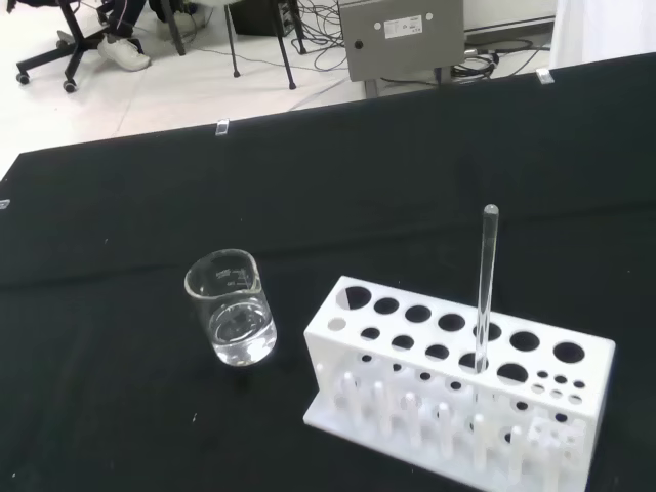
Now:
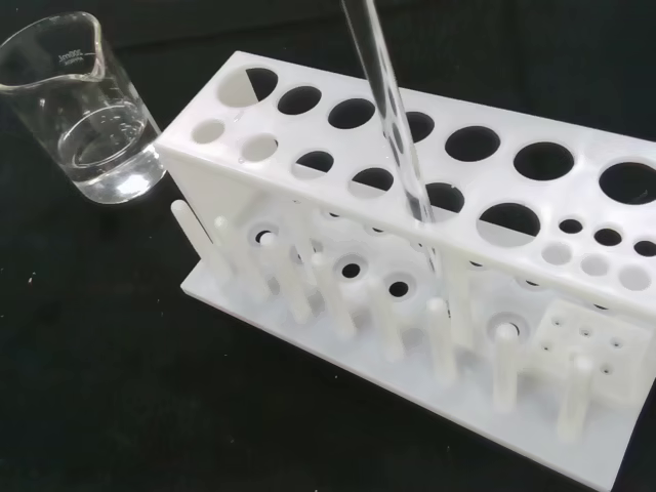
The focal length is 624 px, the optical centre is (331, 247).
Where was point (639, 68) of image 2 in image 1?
[564, 279]
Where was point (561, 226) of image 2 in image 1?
[538, 374]
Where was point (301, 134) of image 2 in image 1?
[393, 326]
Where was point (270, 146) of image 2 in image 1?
[375, 332]
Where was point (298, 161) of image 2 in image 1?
[393, 342]
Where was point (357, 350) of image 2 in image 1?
[424, 452]
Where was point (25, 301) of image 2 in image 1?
[194, 433]
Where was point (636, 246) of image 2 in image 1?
[574, 384]
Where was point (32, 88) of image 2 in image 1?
[221, 298]
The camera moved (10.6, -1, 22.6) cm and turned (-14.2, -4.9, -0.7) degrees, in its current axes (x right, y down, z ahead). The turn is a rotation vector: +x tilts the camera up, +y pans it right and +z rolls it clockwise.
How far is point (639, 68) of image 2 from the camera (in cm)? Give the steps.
In image 1: (564, 279)
Lens distortion: small
With the camera's turn undone = (564, 279) rotated by (14.2, 4.9, 0.7) degrees = (633, 124)
Disparity in y = 124 - 68 = 56 px
Pixels from centre = 124 - 247 = -123 px
Depth = (focal length * move down - pixels from centre * move ahead) / disparity = (624 * (-1) - (-123) * 22.6) / 56 = (-624 - (-2779.8)) / 56 = 2155.8 / 56 = 38.5 cm
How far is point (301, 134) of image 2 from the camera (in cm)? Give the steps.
In image 1: (393, 326)
Lens distortion: small
With the camera's turn undone = (393, 326) rotated by (14.2, 4.9, 0.7) degrees = (448, 172)
Disparity in x = 448 - 301 = 147 px
Pixels from centre = 448 - 331 = 117 px
Depth = (focal length * move right - pixels from centre * move ahead) / disparity = (624 * 10.6 - 117 * 22.6) / 147 = (6614.4 - 2644.2) / 147 = 3970.2 / 147 = 27.0 cm
